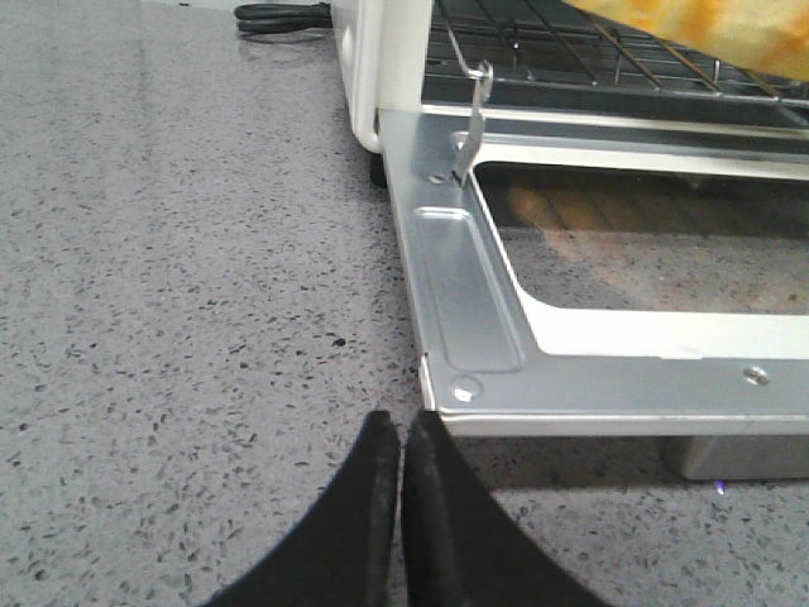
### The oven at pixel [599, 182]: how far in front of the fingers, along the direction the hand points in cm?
Around 20.7 centimetres to go.

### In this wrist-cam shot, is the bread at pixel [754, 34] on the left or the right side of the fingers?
Right, judging by the image.

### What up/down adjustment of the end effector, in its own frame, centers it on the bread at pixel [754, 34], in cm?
Shift 7.5 centimetres up.

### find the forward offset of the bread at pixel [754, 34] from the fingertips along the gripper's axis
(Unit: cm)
The bread at pixel [754, 34] is 14.7 centimetres ahead.

